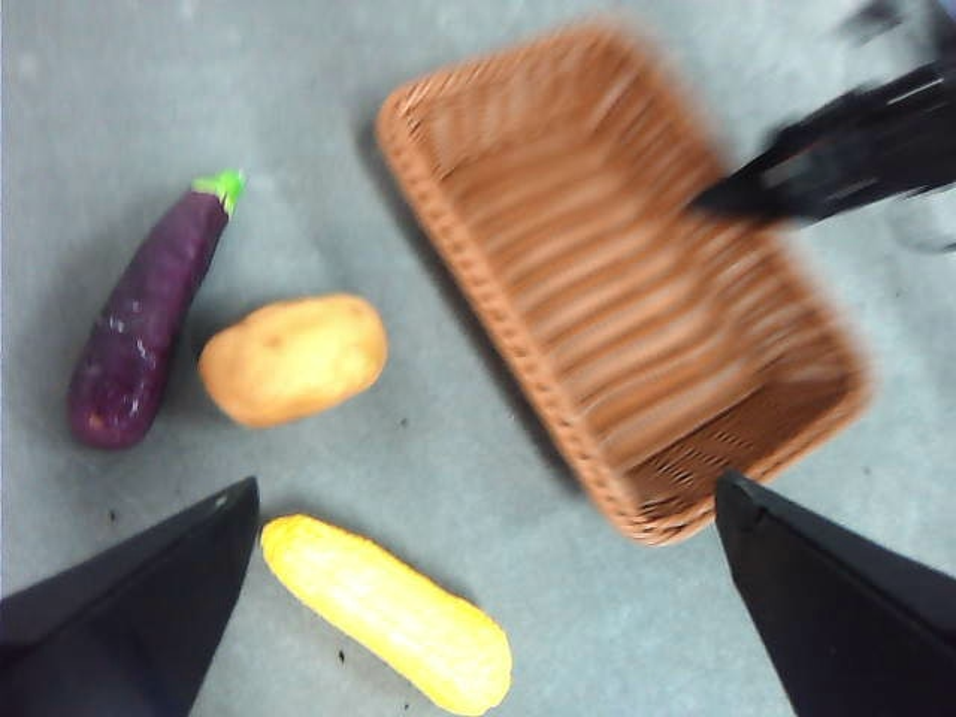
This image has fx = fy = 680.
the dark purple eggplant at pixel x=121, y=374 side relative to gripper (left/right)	left
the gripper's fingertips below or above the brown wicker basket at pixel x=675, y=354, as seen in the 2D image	below
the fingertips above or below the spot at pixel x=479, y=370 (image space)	below
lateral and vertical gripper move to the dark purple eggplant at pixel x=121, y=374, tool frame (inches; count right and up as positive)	-6.5, -1.6
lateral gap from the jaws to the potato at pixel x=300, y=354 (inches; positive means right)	-3.5
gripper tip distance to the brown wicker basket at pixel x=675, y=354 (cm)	35.1
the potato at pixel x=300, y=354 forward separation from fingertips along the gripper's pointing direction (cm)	18.6
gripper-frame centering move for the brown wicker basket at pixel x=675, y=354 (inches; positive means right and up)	5.0, -3.4
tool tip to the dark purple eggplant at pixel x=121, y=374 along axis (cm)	16.9
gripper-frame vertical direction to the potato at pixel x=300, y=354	down
